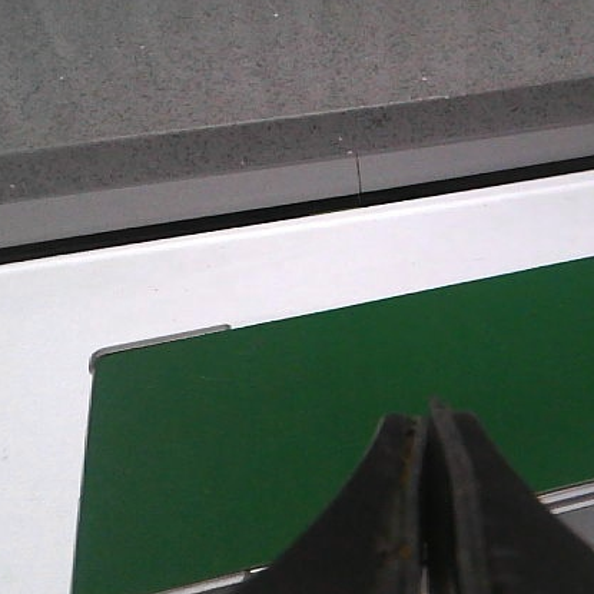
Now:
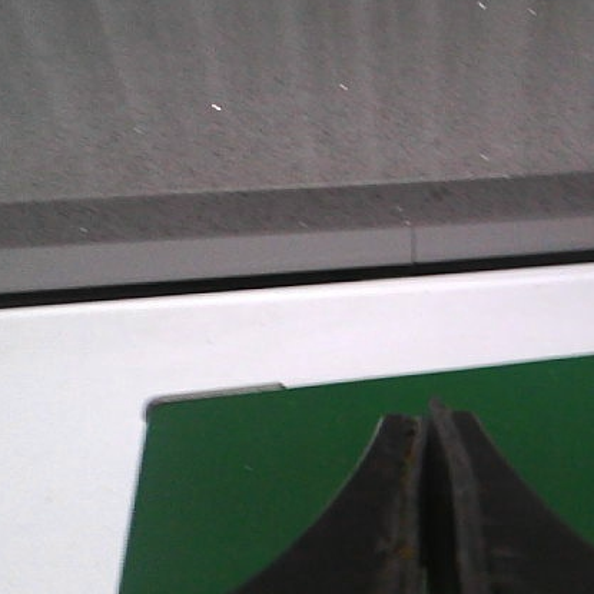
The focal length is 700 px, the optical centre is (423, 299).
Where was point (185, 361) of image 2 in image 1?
[135, 312]
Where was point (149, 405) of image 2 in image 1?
[95, 358]
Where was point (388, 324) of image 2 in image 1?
[339, 257]
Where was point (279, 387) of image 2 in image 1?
[226, 328]
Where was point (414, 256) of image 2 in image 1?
[358, 187]
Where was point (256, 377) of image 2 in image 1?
[209, 321]
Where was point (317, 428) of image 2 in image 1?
[268, 366]
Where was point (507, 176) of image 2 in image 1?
[446, 96]
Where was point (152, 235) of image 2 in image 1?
[85, 186]
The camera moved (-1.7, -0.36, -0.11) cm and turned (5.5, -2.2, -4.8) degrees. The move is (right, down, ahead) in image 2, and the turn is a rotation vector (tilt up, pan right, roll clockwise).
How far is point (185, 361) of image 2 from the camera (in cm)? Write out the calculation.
Same point in image 1: (135, 312)
Lens distortion: small
Without the rotation = (135, 312) rotated by (-5.5, 2.2, 4.8) degrees = (162, 356)
Disparity in x = 162 − 185 = -23 px
Pixels from centre = 162 − 423 = -261 px
Depth = (focal length × move right − pixels from centre × move ahead) ÷ disparity = (700 × (-1.7) − (-261) × (-0.11)) ÷ (-23) = (-1190 − 28.71) ÷ (-23) = -1218.71 ÷ (-23) = 53.0 cm
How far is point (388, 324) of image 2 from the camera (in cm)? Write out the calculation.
Same point in image 1: (339, 257)
Lens distortion: small
Without the rotation = (339, 257) rotated by (-5.5, 2.2, 4.8) degrees = (367, 318)
Disparity in x = 367 − 388 = -21 px
Pixels from centre = 367 − 423 = -56 px
Depth = (focal length × move right − pixels from centre × move ahead) ÷ disparity = (700 × (-1.7) − (-56) × (-0.11)) ÷ (-21) = (-1190 − 6.16) ÷ (-21) = -1196.16 ÷ (-21) = 57.0 cm
